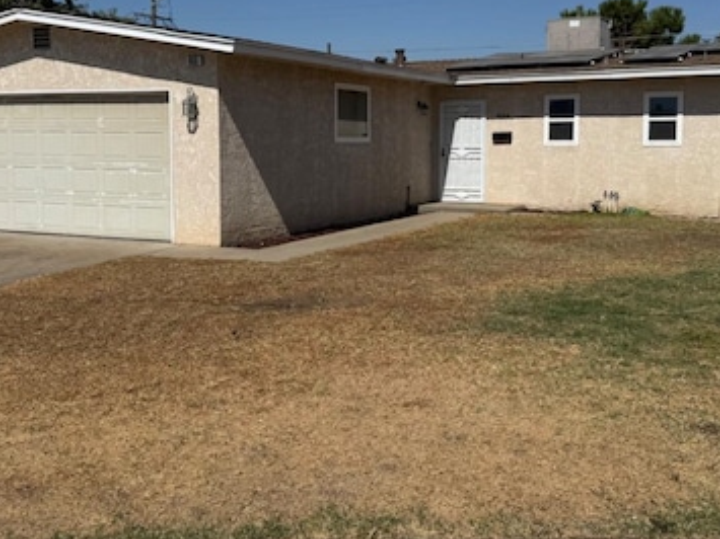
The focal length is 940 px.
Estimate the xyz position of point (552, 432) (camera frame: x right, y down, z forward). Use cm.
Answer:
(110, 92, 538)

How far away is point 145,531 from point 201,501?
369 millimetres

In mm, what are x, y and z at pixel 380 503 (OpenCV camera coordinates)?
(97, 1098, 4510)

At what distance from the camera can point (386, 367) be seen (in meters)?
6.82

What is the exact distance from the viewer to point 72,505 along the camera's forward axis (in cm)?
459

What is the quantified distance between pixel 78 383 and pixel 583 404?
342 cm

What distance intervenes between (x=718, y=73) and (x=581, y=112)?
114 inches

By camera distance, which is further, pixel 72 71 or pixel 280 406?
pixel 72 71

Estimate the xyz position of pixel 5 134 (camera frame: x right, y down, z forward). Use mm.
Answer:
(-5844, -2231, 15416)

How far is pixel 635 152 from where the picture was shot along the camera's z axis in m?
19.0

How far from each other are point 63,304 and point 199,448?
470 cm

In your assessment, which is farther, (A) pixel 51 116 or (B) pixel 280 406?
(A) pixel 51 116

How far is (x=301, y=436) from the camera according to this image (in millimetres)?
5435

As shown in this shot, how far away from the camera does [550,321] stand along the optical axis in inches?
327

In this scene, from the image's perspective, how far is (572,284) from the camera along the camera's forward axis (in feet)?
33.7

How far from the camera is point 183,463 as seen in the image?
5.08 metres

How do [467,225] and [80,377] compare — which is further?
[467,225]

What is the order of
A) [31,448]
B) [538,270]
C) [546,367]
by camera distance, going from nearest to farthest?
[31,448], [546,367], [538,270]

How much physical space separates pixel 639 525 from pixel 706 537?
0.28m

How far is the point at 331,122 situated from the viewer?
53.9 ft

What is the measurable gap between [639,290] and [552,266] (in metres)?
1.90

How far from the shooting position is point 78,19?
13.9 metres

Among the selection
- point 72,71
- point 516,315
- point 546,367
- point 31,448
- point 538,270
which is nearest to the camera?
point 31,448
